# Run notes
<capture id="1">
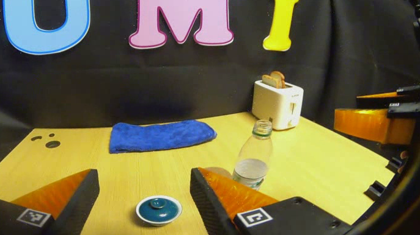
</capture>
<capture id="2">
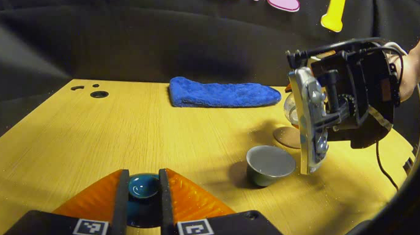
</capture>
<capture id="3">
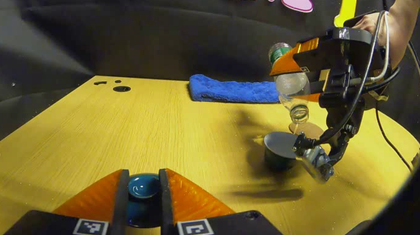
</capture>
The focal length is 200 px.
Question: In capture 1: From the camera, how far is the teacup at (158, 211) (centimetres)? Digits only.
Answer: 30.1

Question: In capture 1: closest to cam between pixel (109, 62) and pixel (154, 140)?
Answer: pixel (109, 62)

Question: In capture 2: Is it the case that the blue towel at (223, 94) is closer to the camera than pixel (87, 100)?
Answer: no

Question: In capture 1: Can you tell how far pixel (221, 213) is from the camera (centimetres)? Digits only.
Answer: 10.1

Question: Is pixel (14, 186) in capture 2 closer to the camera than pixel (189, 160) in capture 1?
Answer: yes

